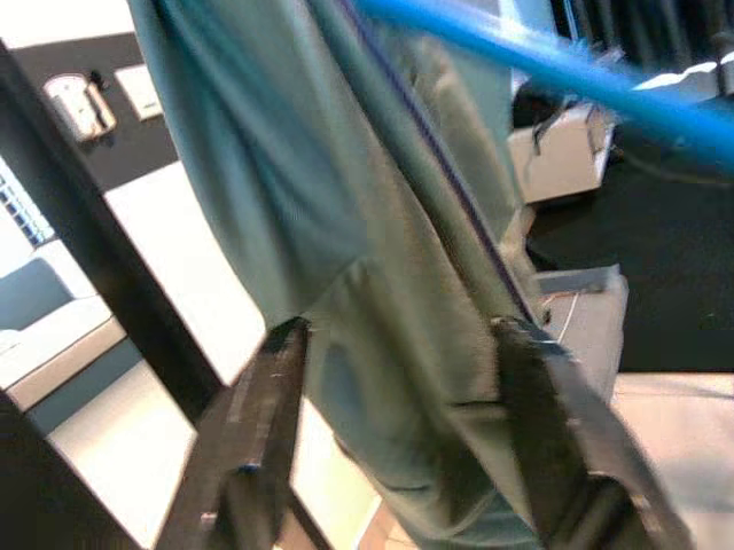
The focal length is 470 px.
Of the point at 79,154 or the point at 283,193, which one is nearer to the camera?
the point at 283,193

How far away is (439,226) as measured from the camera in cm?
10.7

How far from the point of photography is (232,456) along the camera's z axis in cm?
7.0

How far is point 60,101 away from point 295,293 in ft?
2.351

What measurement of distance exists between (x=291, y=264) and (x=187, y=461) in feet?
0.186

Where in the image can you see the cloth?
[343,206]

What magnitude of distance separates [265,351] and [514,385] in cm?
5.1

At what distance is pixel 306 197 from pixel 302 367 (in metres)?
0.040

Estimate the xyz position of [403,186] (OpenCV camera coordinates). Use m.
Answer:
(0.007, -0.019, 0.104)

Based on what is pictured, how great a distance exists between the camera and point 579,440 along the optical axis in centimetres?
7.1

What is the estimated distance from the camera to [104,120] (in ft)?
2.230

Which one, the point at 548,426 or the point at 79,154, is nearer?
the point at 548,426

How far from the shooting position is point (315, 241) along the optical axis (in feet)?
0.370

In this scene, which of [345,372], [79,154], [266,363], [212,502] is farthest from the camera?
[79,154]

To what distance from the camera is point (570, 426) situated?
74 mm

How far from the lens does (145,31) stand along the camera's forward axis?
0.359 ft

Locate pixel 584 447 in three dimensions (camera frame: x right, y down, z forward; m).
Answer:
(0.032, 0.026, 0.070)

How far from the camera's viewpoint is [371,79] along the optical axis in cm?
9.5
